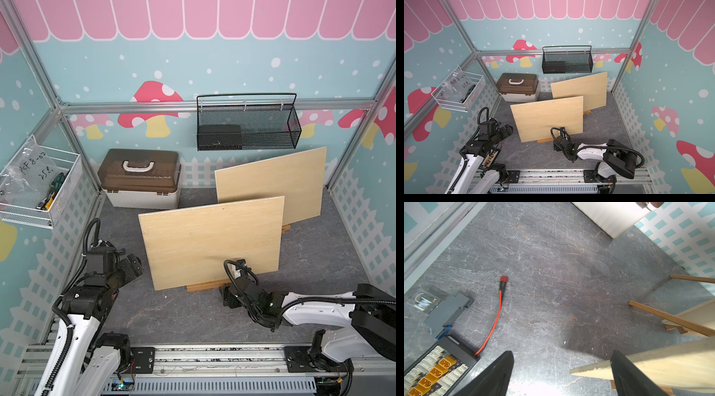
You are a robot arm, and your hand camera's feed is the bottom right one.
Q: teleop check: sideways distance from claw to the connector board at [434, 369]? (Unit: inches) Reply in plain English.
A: 7.4 inches left to line up with the connector board at [434, 369].
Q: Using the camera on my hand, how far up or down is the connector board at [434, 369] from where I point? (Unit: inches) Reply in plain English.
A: It's 3.0 inches down.
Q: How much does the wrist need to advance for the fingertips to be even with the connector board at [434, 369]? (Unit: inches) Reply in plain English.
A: It's 1.4 inches.
